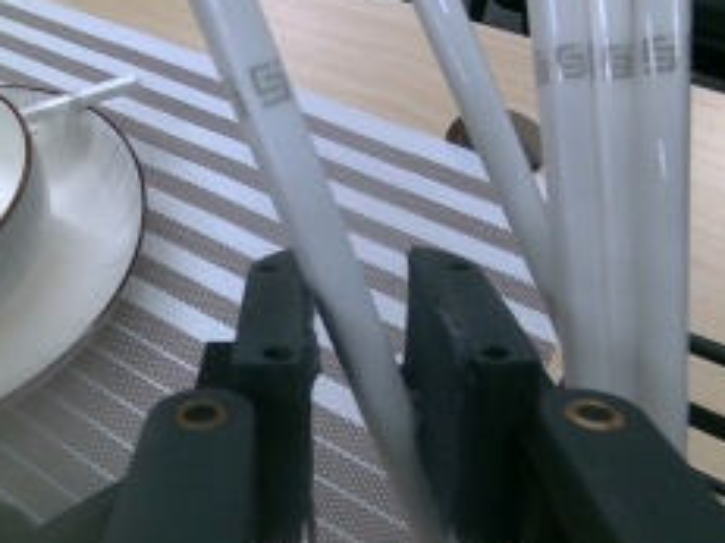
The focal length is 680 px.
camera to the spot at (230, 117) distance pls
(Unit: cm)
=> About 35.1 centimetres
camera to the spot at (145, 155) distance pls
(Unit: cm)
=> About 33.6 centimetres
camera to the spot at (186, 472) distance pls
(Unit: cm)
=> About 6.1 centimetres
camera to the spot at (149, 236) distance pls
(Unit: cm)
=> About 30.8 centimetres
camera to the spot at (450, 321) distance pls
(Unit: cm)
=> About 8.5 centimetres
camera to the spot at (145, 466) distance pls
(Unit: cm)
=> About 6.1 centimetres
